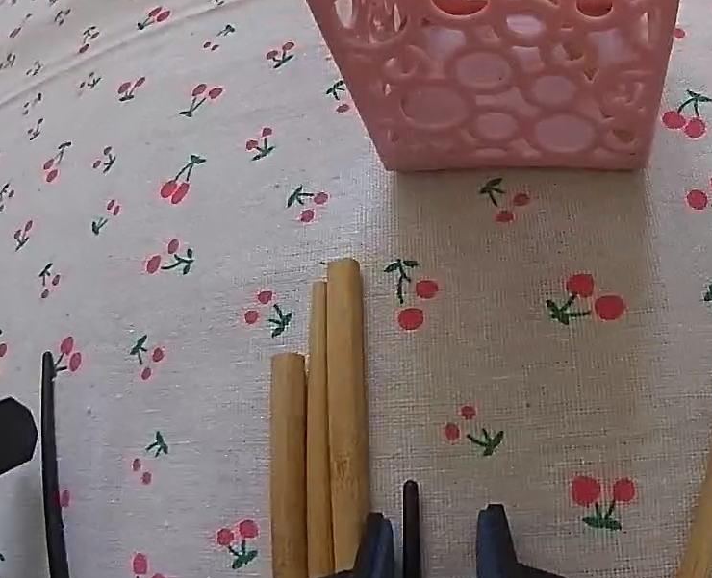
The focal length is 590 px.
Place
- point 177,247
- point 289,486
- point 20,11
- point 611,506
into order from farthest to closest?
point 20,11 > point 177,247 > point 289,486 > point 611,506

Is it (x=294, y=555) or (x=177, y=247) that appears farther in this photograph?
(x=177, y=247)

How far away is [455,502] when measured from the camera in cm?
12.0

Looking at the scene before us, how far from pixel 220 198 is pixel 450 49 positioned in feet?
0.295

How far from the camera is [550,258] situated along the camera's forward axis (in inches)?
5.32

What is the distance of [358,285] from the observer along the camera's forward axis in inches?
5.74

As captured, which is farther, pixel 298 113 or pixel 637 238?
pixel 298 113

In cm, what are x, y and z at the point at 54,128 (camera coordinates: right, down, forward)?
(-13.0, -7.3, 22.7)

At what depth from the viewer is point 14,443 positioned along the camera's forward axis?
14.1cm

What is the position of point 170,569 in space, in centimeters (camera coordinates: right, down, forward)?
(-4.9, 6.9, 13.4)

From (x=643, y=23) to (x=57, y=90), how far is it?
0.244 metres

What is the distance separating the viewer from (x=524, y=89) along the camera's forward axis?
0.117m

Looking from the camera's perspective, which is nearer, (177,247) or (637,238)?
(637,238)

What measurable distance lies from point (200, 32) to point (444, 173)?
130 mm

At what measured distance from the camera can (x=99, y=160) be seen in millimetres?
205

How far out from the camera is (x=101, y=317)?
172mm

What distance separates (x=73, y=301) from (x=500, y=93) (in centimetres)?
14.3

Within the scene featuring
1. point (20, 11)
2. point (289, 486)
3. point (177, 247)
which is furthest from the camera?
point (20, 11)

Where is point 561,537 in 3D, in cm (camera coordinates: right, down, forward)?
(4.2, 5.1, 11.0)

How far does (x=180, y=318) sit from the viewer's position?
162mm

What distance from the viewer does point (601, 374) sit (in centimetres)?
12.1

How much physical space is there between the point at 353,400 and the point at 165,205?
0.307 ft

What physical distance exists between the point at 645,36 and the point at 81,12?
27.5 cm
